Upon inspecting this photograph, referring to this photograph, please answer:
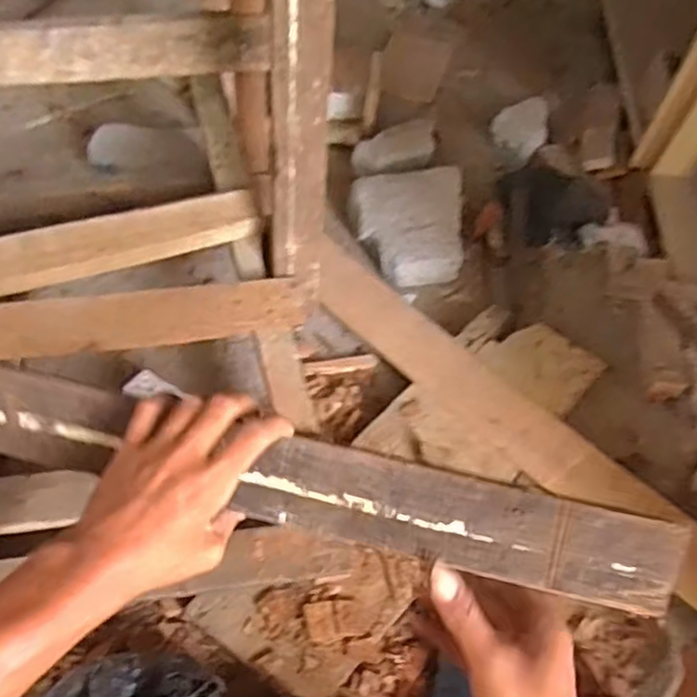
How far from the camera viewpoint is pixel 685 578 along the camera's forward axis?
2.968ft

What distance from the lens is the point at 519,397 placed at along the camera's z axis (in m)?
1.009

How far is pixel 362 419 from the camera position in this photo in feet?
3.242

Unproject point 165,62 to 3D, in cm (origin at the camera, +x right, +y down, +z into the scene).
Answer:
(-22.7, -33.7, 90.6)

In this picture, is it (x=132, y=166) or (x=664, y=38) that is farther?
(x=664, y=38)

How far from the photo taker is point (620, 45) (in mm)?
1626

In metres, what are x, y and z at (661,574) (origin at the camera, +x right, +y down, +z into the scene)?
(0.185, 0.137, 0.429)

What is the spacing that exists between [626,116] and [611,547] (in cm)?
113.0

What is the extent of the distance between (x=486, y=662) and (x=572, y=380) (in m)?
0.681

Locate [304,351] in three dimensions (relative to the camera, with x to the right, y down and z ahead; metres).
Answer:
(-0.070, 0.011, 1.069)

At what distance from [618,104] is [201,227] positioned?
946 mm

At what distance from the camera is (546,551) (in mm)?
430

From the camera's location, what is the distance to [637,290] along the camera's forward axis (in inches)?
45.69

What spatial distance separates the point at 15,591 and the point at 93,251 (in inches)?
23.27

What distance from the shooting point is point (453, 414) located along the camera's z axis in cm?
97.8

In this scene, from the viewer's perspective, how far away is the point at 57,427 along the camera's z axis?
1.487 feet

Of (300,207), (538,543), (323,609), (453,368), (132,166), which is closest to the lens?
(538,543)

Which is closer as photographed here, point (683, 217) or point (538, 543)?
point (538, 543)

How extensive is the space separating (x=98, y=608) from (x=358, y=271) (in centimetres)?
82.1

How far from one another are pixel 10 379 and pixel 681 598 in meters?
0.812

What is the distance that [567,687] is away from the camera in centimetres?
40.1

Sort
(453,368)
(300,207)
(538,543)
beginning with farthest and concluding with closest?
(453,368), (300,207), (538,543)

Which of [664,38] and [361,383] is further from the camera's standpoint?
[664,38]
